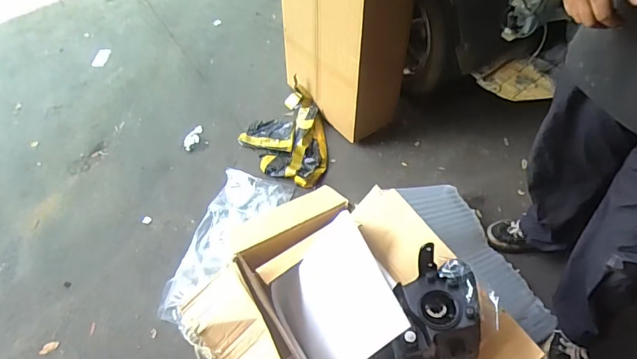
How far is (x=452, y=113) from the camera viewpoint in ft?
6.212

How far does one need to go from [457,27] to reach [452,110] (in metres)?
0.412

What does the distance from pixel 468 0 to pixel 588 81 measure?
2.650 feet

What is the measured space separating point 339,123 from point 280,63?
0.571 meters

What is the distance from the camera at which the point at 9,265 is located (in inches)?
68.60

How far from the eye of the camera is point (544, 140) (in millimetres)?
1052

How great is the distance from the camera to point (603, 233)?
1105 millimetres

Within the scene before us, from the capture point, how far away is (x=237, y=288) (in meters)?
1.250

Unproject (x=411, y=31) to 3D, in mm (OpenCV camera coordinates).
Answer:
(363, -578, 1705)

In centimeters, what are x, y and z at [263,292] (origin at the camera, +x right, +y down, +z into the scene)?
(-15.6, 32.0, 124.1)

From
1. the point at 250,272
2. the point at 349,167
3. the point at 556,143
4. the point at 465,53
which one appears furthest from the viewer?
the point at 349,167

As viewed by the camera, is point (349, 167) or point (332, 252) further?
point (349, 167)

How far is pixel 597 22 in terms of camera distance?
2.159 ft

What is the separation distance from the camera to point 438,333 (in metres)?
0.967

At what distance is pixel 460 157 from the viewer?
1.846 meters

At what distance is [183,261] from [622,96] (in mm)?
1412

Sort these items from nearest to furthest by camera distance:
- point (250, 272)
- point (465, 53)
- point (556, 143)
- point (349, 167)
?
1. point (556, 143)
2. point (250, 272)
3. point (465, 53)
4. point (349, 167)

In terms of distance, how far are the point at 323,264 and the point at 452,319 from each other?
0.327 meters

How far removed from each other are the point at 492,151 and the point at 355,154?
57.6 cm

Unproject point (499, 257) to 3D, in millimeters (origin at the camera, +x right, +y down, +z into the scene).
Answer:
(633, 273, 1527)

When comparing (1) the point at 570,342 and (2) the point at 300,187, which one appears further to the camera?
(2) the point at 300,187

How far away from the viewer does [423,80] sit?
6.110 ft

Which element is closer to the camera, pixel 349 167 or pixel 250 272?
pixel 250 272
